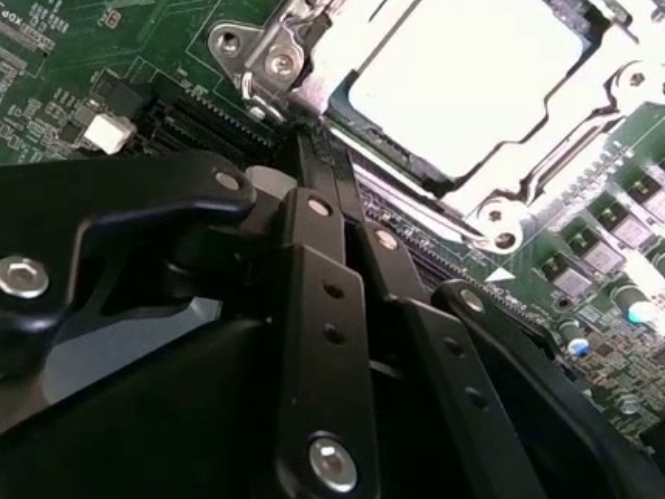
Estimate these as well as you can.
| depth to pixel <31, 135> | 15.0cm |
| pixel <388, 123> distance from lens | 14.8cm |
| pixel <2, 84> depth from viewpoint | 14.1cm |
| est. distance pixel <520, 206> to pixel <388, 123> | 4.5cm |
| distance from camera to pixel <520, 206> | 16.8cm |
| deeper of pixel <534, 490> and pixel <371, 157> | pixel <371, 157> |
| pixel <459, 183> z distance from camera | 16.2cm |
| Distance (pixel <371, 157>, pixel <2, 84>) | 9.4cm |
